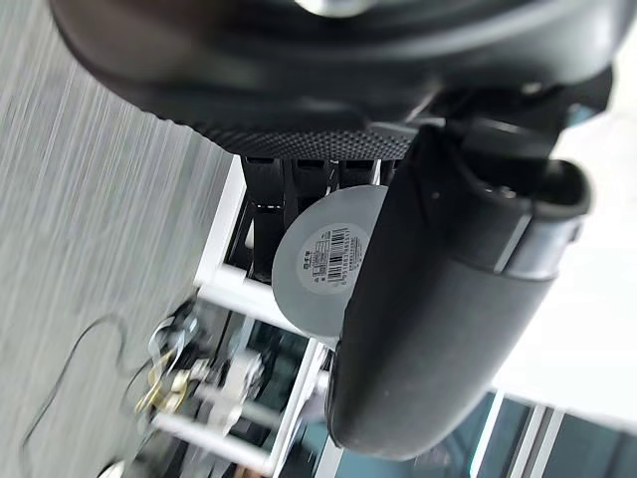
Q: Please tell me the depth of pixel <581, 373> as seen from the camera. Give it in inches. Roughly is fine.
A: about 50 in
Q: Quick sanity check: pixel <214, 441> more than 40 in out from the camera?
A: yes
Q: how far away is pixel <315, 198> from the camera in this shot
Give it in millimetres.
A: about 136 mm
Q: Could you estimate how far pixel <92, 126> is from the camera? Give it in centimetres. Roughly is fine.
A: about 81 cm
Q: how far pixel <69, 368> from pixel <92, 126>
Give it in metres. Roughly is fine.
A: about 0.78 m
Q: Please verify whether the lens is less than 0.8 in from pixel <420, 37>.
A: no
